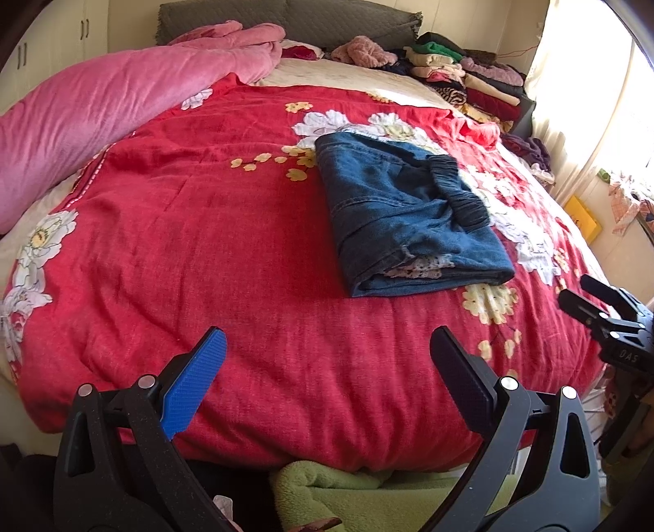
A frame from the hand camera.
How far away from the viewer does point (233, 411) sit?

11.7cm

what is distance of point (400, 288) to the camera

18.7cm

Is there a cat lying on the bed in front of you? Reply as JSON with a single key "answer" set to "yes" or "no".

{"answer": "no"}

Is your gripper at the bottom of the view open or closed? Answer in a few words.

It is open.

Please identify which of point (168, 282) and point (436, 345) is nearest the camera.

point (436, 345)

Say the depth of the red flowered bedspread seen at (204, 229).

19.9cm

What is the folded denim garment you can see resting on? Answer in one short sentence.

The folded denim garment is on the red floral bedspread.

